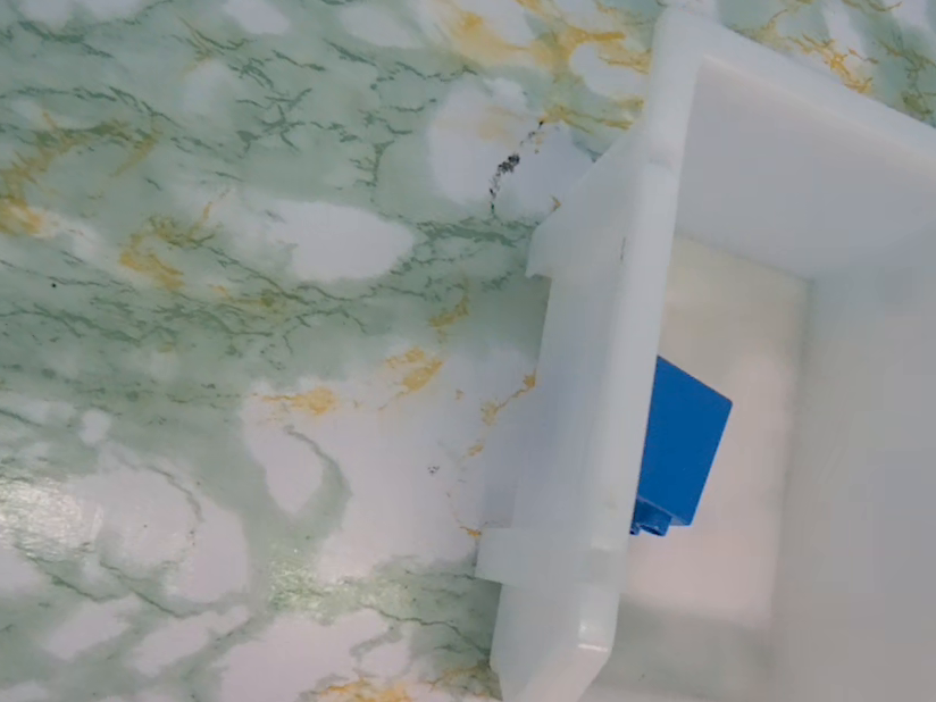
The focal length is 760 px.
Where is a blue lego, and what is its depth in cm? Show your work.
Pixel: (687, 414)
Opposite edges: (671, 527), (695, 378)
Size in the image = √((695 - 671)² + (527 - 378)²) = 151 px
Physical size ≈ 4.1 cm
Distance from the camera = focal length · physical size / size in the image = 760 · 4.1 / 151 = 20.6 cm
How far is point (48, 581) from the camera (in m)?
0.197
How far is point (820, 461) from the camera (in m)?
0.257
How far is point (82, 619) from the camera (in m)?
0.199
